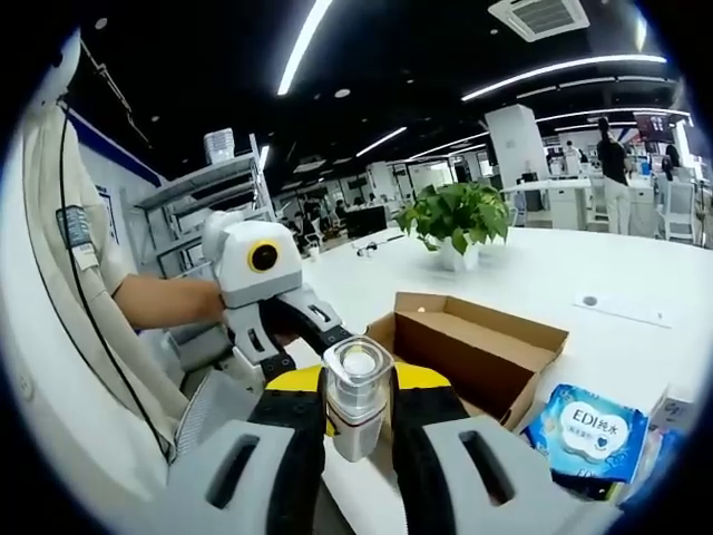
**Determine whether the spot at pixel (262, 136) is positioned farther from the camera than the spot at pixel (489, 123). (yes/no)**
no

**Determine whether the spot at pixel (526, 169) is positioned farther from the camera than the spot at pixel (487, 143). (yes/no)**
no

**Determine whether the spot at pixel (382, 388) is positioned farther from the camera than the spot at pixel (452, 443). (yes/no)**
yes

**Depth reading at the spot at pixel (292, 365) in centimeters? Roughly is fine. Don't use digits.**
fifteen centimetres

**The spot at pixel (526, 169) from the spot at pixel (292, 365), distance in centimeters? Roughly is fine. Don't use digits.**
five hundred seventy-six centimetres

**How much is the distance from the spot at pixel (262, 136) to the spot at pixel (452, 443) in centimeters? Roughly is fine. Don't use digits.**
four hundred twenty-eight centimetres

